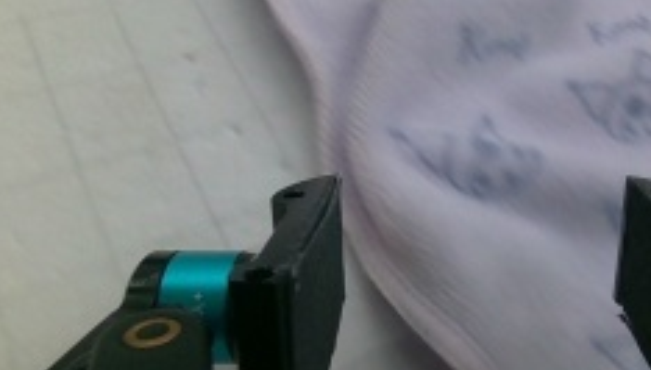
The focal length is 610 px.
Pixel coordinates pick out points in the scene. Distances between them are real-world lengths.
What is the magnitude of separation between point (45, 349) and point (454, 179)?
79 mm

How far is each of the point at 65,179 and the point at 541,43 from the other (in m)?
0.119

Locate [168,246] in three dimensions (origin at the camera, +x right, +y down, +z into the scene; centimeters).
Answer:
(-3.0, 1.2, 12.5)

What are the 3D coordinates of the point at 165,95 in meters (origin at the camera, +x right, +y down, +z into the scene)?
(-0.036, -0.021, 0.148)

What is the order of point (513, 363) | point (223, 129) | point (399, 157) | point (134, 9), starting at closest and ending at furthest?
point (513, 363)
point (399, 157)
point (223, 129)
point (134, 9)

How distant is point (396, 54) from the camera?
137 millimetres

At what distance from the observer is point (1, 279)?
4.67 inches

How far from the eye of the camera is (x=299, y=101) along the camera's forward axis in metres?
0.148

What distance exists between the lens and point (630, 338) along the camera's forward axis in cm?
9.9

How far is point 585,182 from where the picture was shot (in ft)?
0.401

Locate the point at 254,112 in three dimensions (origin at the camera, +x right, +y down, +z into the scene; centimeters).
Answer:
(-1.6, -1.7, 14.7)

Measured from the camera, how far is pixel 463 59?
0.468 ft

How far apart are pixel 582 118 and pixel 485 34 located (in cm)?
3.2

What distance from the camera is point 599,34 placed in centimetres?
16.4

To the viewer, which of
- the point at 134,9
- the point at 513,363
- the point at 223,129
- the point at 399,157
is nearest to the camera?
the point at 513,363

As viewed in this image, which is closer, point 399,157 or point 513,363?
point 513,363

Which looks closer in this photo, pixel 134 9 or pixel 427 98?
pixel 427 98

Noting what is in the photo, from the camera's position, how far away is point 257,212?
0.131 meters

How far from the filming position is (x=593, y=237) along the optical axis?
116 millimetres

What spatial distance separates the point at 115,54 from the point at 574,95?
0.371ft

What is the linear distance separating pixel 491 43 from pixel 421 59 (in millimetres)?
24

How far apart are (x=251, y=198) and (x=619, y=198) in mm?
79

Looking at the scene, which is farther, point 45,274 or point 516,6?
point 516,6
